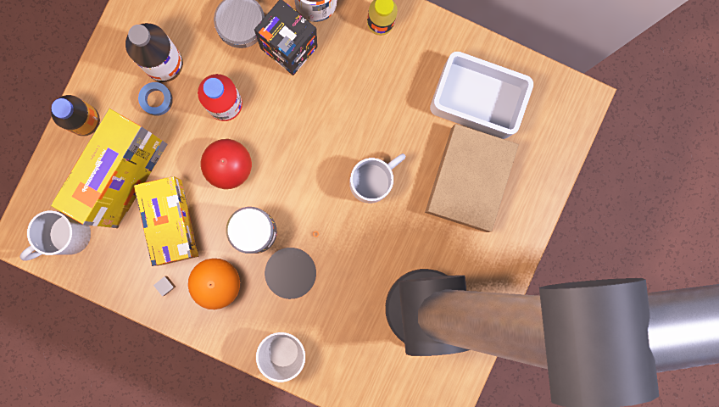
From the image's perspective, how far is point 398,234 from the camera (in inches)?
58.08

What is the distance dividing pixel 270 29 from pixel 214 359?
97.9cm

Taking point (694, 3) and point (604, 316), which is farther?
point (694, 3)

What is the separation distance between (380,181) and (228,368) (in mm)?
806

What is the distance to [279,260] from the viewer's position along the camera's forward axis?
1.461 metres

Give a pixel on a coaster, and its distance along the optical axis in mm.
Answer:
(290, 273), 1461 mm

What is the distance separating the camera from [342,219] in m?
1.473

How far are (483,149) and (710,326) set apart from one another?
0.658 metres

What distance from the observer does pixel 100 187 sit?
1.256m

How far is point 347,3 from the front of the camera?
1494 mm

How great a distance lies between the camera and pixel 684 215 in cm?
212.2

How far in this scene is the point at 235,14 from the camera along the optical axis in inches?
57.12

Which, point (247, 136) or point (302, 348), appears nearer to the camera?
point (302, 348)

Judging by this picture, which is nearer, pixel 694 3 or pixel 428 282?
pixel 428 282

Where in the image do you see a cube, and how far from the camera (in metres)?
(164, 286), 1.433 metres

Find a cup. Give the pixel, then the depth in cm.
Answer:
(281, 357), 145.3 cm

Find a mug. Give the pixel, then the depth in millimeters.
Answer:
(373, 179), 1475 millimeters

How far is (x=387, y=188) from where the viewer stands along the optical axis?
146.4cm

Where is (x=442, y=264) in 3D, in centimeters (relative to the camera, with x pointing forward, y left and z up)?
(147.5, -14.1, -10.5)

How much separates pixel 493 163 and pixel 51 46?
1.207 metres

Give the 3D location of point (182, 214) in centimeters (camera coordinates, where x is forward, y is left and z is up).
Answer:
(139.3, 28.4, -1.7)
